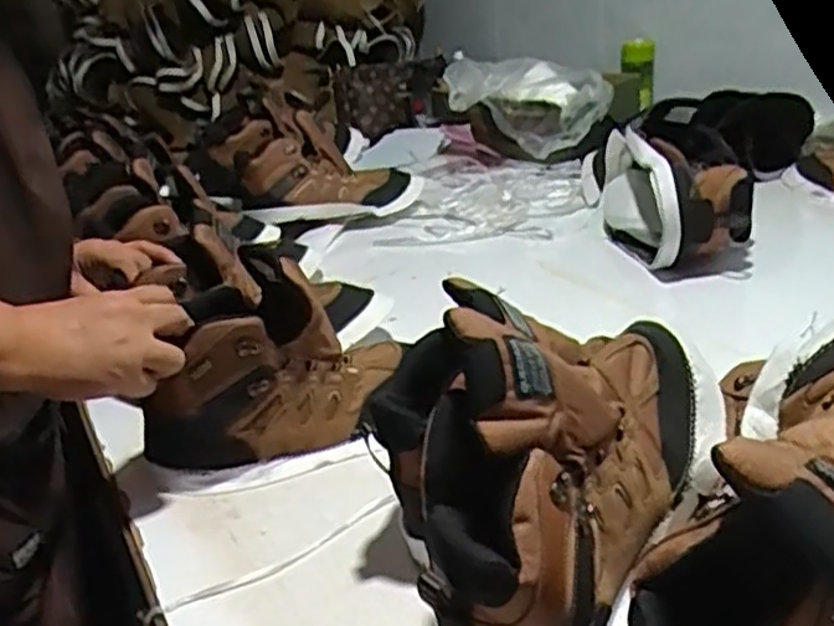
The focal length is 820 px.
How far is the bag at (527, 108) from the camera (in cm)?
145.3
